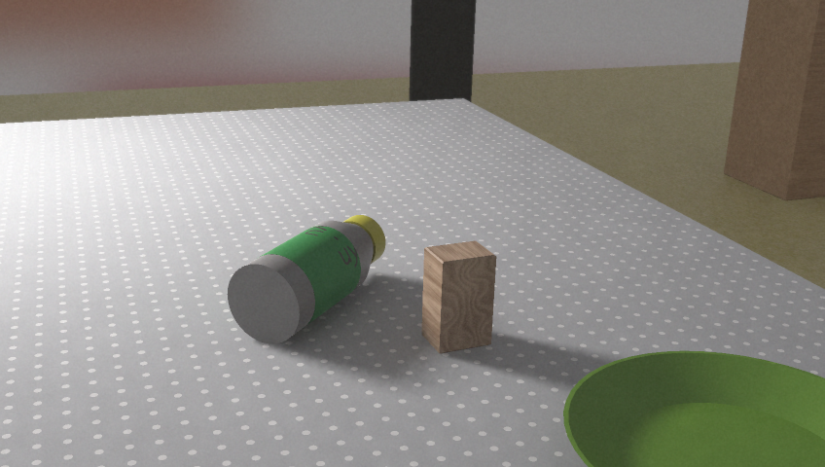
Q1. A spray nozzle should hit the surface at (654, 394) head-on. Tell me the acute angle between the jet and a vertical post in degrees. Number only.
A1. 31

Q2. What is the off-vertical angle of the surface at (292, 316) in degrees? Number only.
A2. 0

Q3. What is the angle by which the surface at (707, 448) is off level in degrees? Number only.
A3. 0

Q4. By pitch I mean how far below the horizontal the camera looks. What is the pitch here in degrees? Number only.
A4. 20

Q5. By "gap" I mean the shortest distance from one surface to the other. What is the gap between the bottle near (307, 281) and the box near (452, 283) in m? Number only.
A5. 0.046

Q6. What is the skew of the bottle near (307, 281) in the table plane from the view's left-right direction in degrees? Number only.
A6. 65

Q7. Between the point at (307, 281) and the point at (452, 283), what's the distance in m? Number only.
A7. 0.073

